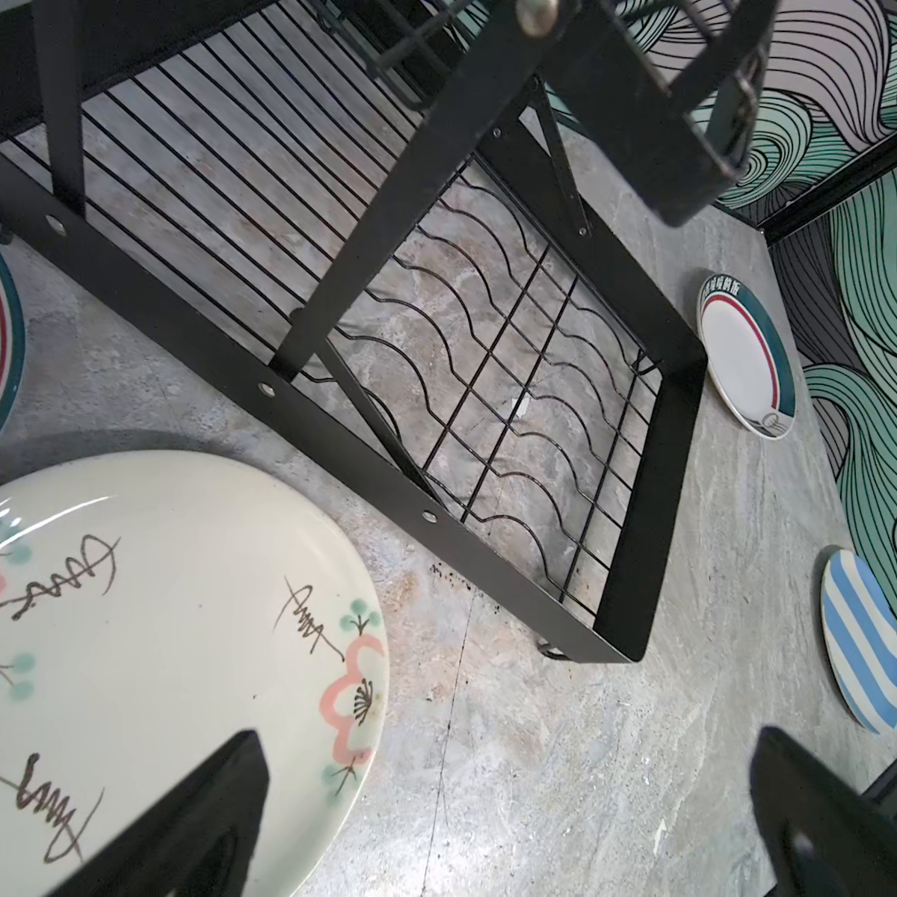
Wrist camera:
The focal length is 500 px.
**Would turning the camera to the left make the cream plate at (137, 605) drift toward the edge of the frame?**
no

**To remove the part of the cream plate at (137, 605) from the shot by discarding one half, right or left, which half goes?**
left

